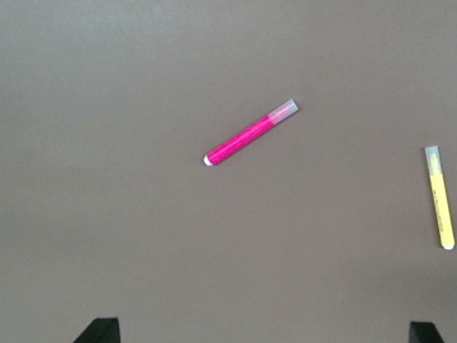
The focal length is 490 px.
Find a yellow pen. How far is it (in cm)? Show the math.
Position in the image: (432, 152)
Edge pixels: (431, 147), (449, 249)
Apparent span = sqrt((449 - 431)**2 + (249 - 147)**2) = 104 px
Physical span ~ 13.1 cm
Distance = focal length * physical span / apparent span = 490 * 13.1 / 104 = 61.7 cm
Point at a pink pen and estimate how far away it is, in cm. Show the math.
Position in the image: (289, 108)
Edge pixels: (206, 162), (296, 103)
Apparent span = sqrt((296 - 206)**2 + (162 - 103)**2) = 108 px
Physical span ~ 13.2 cm
Distance = focal length * physical span / apparent span = 490 * 13.2 / 108 = 59.9 cm
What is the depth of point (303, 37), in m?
0.589
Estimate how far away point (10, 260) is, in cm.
64.0
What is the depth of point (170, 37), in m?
0.593
